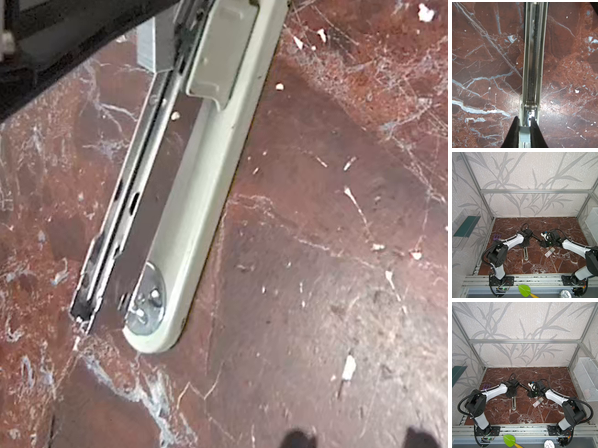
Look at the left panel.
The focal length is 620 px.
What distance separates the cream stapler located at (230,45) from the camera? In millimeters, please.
Approx. 228mm.

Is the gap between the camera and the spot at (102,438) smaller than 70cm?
Yes.

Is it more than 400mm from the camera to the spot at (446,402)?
No.

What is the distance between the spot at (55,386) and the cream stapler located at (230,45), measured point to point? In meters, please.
Approx. 0.190m.

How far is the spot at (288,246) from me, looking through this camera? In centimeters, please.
Approx. 23.3cm.

